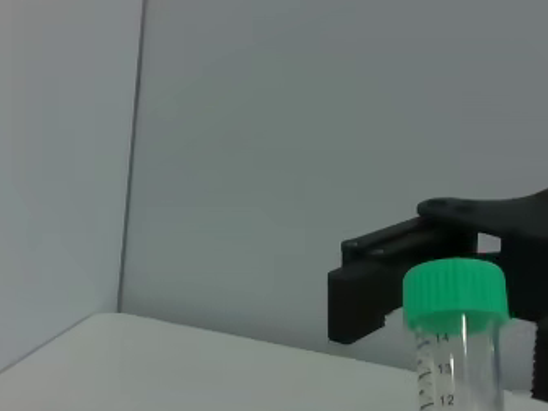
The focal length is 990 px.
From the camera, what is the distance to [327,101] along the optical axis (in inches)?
29.83

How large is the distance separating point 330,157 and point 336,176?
0.052 feet

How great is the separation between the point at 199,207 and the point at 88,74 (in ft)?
0.499

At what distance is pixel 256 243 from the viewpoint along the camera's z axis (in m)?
0.794

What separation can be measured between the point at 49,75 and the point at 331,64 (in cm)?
21.6

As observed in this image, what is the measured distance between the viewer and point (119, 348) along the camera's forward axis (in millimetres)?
744

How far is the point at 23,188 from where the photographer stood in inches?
25.27

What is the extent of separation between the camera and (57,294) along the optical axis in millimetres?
722

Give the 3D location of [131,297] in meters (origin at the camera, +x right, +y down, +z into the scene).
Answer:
(-0.120, 0.078, 0.830)

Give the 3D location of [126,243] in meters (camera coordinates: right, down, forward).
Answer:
(-0.123, 0.032, 0.822)

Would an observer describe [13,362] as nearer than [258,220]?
Yes

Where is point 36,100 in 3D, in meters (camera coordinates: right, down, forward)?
(-0.152, -0.067, 0.637)

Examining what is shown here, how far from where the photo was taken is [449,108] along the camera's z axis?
0.737 metres

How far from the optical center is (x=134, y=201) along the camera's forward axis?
812 mm

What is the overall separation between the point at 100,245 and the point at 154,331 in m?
0.082

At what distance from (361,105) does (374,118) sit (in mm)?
14

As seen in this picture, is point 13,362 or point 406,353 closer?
point 13,362

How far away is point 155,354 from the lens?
74.3 cm

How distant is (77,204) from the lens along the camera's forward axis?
72.6 cm

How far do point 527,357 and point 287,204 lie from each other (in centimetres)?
22.3
